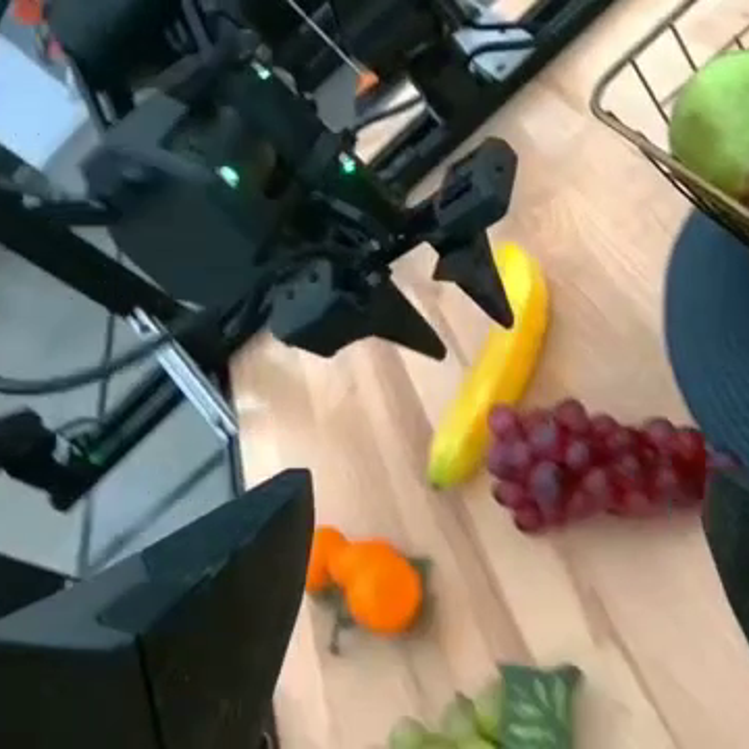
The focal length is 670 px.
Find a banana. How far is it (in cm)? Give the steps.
Location: (496, 381)
Opposite edges: (455, 485), (532, 258)
Span in the image = √((532 − 455)² + (485 − 258)²) = 240 px
True span ≈ 16.2 cm
Depth = focal length × true span ÷ span in the image = 670 × 16.2 ÷ 240 = 45.2 cm
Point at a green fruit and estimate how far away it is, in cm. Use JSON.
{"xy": [745, 121], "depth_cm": 30.6}
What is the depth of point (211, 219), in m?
0.269
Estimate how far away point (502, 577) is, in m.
0.385
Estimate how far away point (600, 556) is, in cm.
35.6
